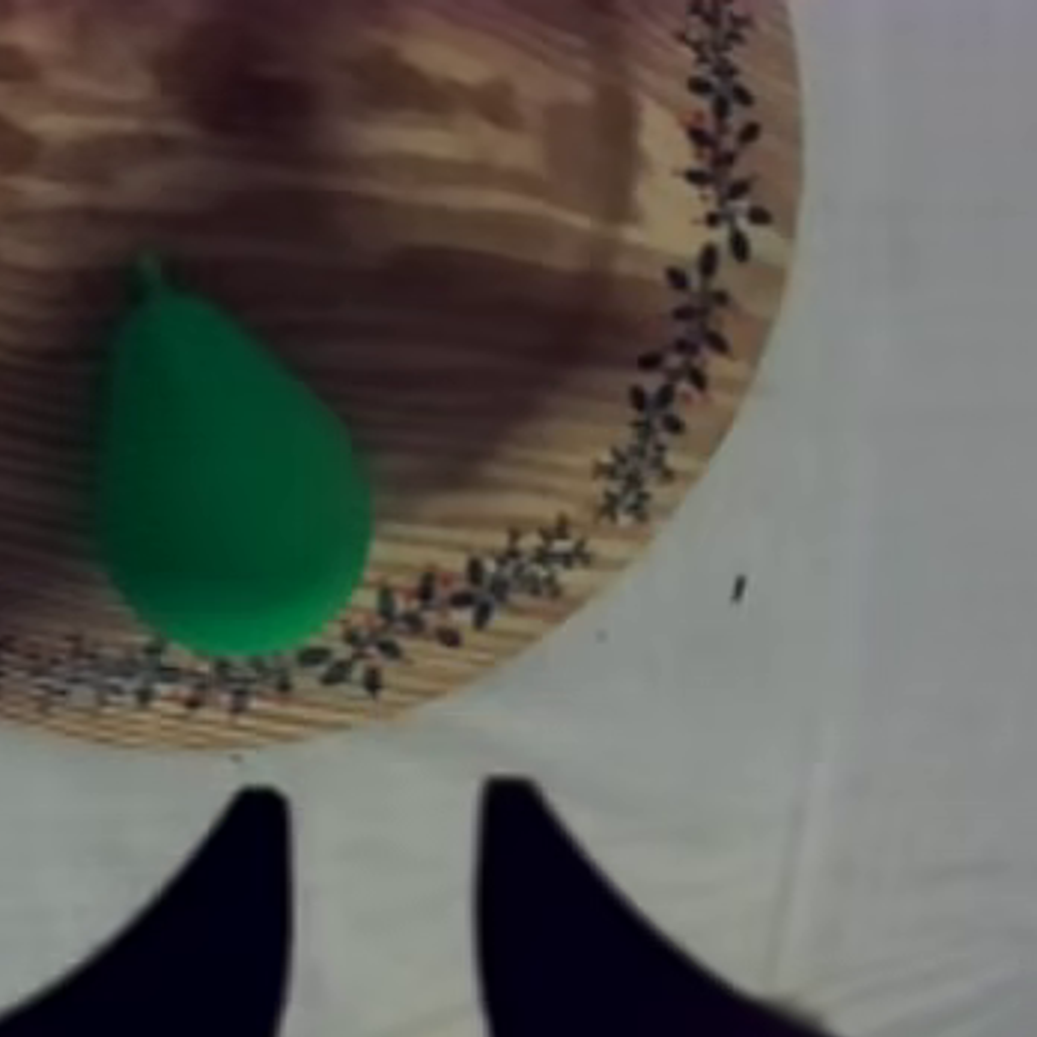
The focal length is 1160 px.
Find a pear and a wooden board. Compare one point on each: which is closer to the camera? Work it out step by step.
Pear: pixel (227, 493), depth ~ 22.8 cm
Wooden board: pixel (382, 183), depth ~ 26.6 cm
Comparison: 22.8 < 26.6
Closer to the camera: pear
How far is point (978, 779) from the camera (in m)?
0.370
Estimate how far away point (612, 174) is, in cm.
27.4
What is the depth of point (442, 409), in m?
0.286
